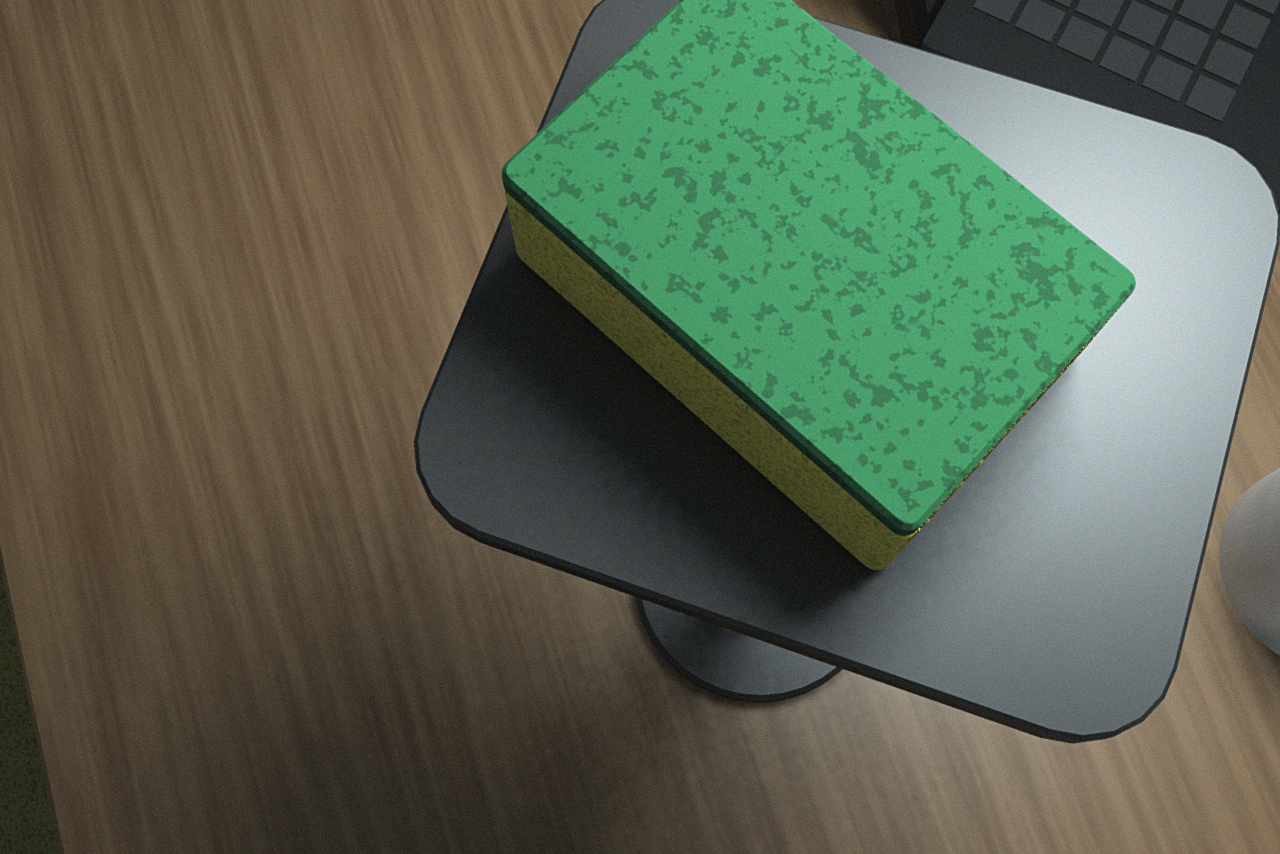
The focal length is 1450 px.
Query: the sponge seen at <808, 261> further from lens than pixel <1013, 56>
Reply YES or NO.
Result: NO
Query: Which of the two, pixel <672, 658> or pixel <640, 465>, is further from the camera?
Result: Pixel <672, 658>
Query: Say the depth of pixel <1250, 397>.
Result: ~22.3 inches
